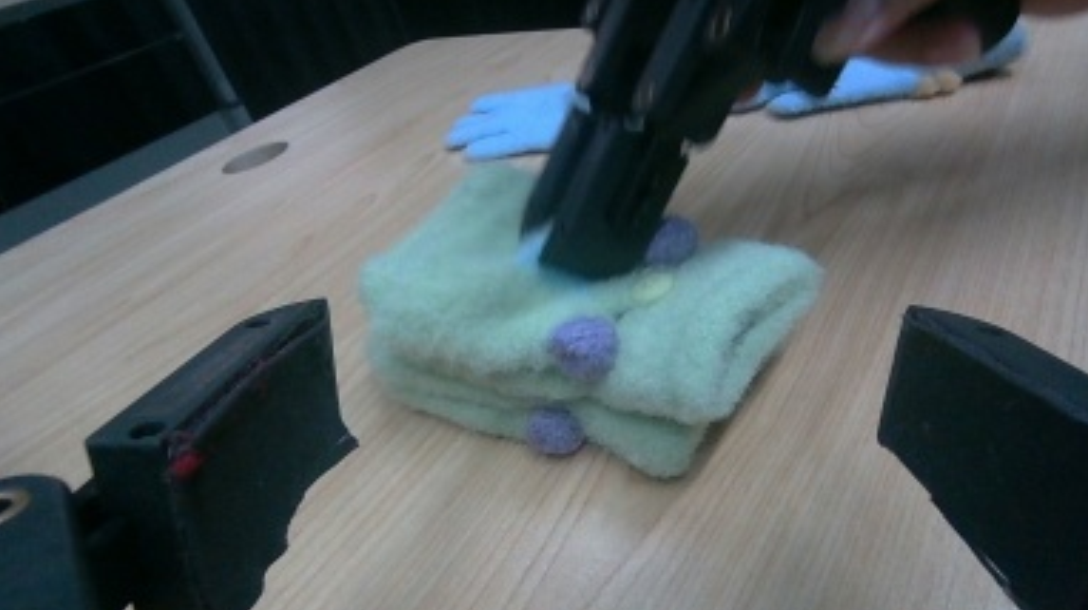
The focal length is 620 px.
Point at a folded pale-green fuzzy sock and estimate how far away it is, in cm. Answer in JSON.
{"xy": [662, 346], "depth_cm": 14.0}
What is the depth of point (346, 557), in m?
0.15
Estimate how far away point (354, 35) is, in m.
1.61
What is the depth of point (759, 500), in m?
0.14
